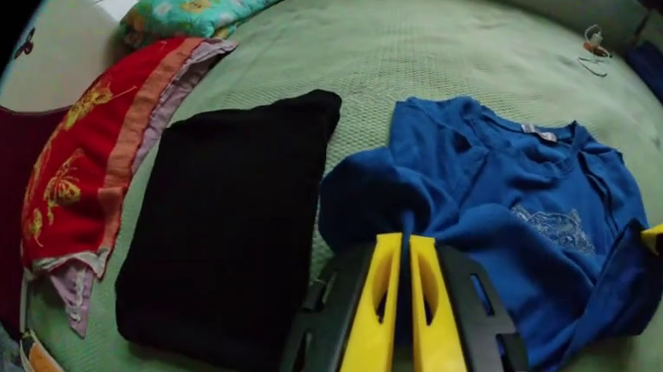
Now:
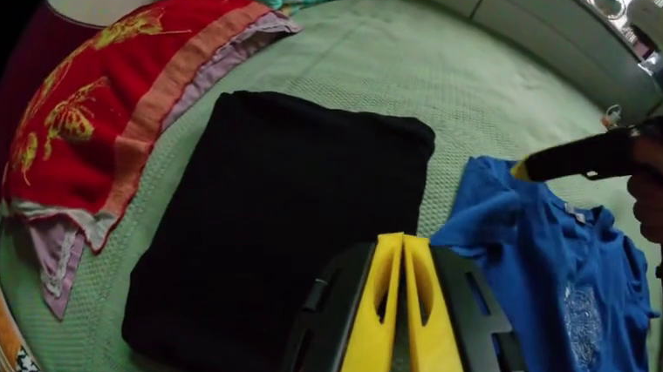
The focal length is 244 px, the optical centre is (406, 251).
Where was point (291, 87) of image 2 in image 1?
[225, 101]
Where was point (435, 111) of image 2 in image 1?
[356, 75]
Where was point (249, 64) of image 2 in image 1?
[193, 93]
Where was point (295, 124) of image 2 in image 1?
[219, 133]
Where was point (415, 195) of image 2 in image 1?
[317, 160]
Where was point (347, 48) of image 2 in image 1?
[277, 47]
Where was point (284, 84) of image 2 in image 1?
[219, 101]
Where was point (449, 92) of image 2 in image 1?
[377, 54]
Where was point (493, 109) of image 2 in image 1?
[429, 55]
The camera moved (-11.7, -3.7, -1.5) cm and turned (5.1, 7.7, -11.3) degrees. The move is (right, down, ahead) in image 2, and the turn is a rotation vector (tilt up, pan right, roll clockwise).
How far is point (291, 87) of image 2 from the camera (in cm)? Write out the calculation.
Same point in image 1: (225, 101)
Lens distortion: too large to triangulate
Estimated depth ≈ 29.6 cm
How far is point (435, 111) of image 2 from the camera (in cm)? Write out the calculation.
Same point in image 1: (356, 75)
Lens distortion: too large to triangulate
Estimated depth ≈ 35.8 cm
